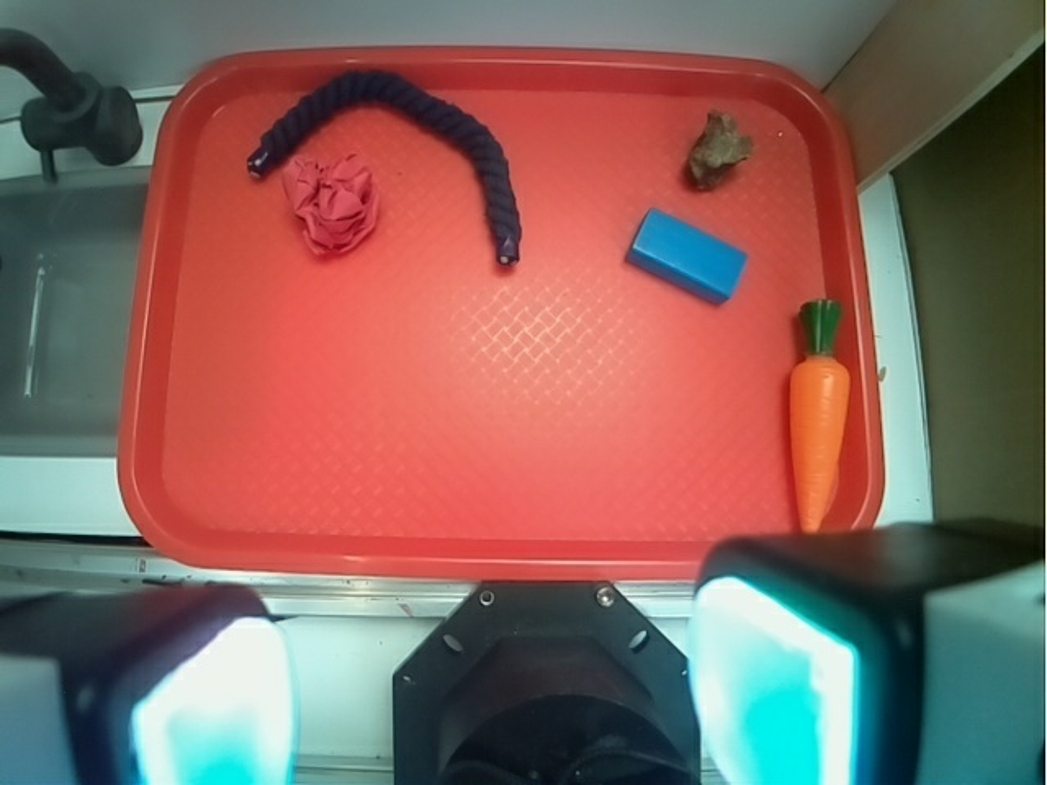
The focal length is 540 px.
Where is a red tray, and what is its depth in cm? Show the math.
Pixel: (491, 427)
Edges: (135, 308), (871, 319)
Size in the image = √((871 − 135)² + (319 − 308)²) = 736 px
Actual size ≈ 41.6 cm
Depth = focal length × actual size / size in the image = 540 × 41.6 / 736 = 30.5 cm
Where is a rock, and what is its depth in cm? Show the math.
Pixel: (717, 149)
Edges: (687, 172), (738, 126)
Size in the image = √((738 − 687)² + (172 − 126)²) = 69 px
Actual size ≈ 3.7 cm
Depth = focal length × actual size / size in the image = 540 × 3.7 / 69 = 29.0 cm
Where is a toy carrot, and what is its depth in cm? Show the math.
Pixel: (817, 416)
Edges: (789, 415), (846, 415)
Size in the image = 846 − 789 = 57 px
Actual size ≈ 2.9 cm
Depth = focal length × actual size / size in the image = 540 × 2.9 / 57 = 27.5 cm
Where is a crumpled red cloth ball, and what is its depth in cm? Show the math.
Pixel: (332, 201)
Edges: (325, 162), (341, 254)
Size in the image = √((341 − 325)² + (254 − 162)²) = 93 px
Actual size ≈ 5.0 cm
Depth = focal length × actual size / size in the image = 540 × 5.0 / 93 = 29.0 cm
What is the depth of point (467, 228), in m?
0.32
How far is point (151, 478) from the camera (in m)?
0.29
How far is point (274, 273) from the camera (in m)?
0.31
